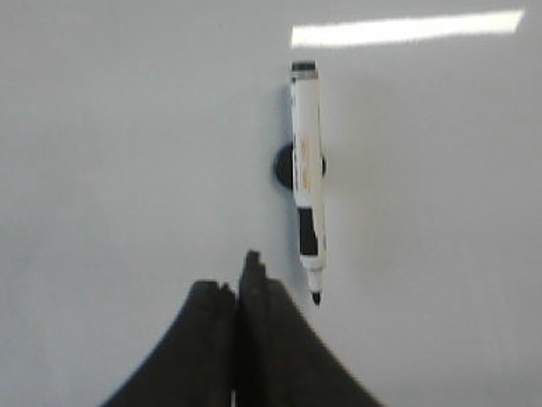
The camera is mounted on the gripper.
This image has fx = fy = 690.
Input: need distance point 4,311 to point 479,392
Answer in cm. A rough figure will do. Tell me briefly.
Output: Straight line: 28 cm.
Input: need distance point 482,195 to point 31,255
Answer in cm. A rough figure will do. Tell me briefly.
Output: Straight line: 26 cm.
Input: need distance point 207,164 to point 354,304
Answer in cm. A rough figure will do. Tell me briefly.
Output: Straight line: 12 cm.
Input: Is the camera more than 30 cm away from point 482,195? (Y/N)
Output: Y
